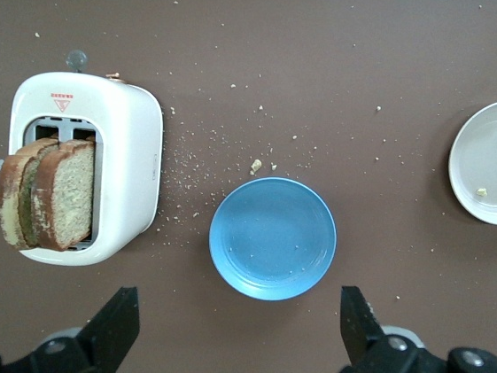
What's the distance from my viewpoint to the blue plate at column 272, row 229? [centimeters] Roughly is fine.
55 cm

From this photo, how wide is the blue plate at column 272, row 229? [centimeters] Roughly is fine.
20 cm

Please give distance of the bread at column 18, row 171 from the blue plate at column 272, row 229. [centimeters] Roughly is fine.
35 cm

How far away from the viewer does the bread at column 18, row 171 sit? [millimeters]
316 mm

